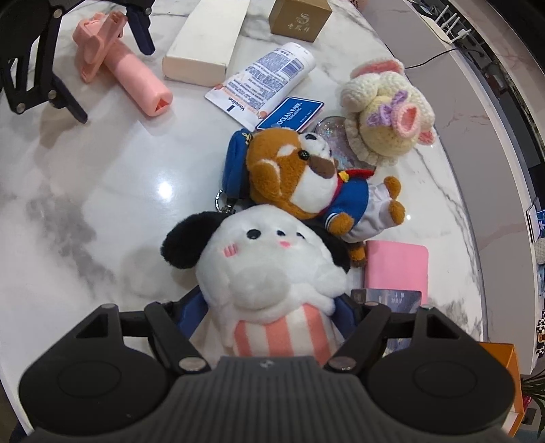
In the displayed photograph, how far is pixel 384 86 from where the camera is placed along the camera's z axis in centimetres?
16.1

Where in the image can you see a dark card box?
(391, 300)

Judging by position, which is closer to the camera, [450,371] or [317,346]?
[450,371]

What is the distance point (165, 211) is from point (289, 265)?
0.330 feet

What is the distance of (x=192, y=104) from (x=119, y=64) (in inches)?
3.06

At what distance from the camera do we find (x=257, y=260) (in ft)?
0.324

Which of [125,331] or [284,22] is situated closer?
[125,331]

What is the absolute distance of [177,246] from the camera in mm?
114

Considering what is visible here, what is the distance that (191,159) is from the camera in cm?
17.1

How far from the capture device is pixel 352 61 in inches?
10.24

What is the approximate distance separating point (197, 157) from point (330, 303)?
0.136m

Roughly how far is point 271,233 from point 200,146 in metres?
0.108

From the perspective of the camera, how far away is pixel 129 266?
0.460ft

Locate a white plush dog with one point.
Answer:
(266, 258)

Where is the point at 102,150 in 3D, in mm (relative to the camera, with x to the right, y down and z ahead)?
(-120, -59, 142)

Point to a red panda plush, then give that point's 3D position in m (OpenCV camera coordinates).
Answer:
[300,177], at (0.017, -0.031, 0.141)

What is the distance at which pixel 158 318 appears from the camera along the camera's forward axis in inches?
3.11

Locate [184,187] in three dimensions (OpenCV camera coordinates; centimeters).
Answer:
(-6.0, -3.1, 16.6)

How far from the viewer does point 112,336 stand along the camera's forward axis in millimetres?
63

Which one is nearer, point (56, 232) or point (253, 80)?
point (56, 232)
